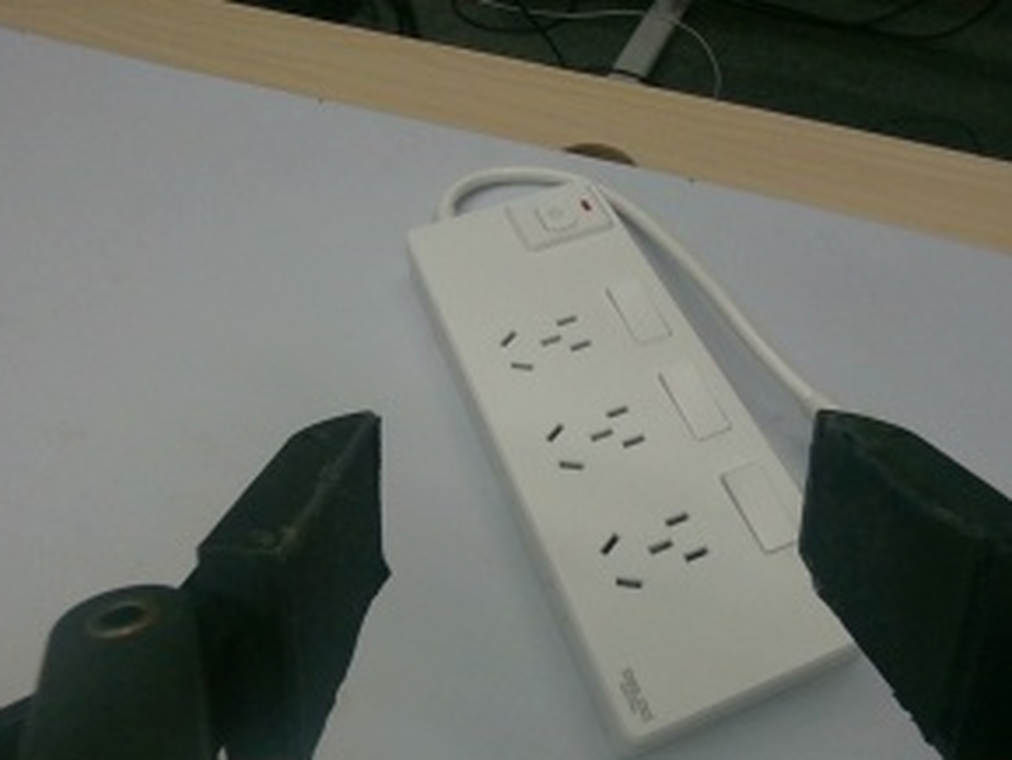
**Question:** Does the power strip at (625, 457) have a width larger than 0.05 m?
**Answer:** Yes.

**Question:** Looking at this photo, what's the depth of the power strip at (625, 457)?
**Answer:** 0.253 m.

